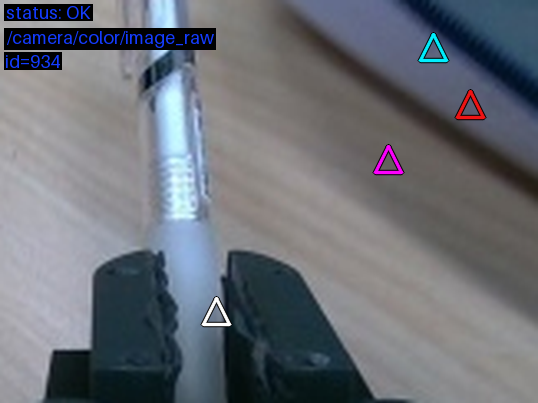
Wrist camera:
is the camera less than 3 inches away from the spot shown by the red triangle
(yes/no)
No.

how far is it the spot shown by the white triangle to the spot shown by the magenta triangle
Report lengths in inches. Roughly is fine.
4 inches.

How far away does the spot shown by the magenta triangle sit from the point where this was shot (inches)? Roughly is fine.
7 inches.

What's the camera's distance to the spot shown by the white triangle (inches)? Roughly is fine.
4 inches.

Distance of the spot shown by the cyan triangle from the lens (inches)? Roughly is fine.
6 inches.

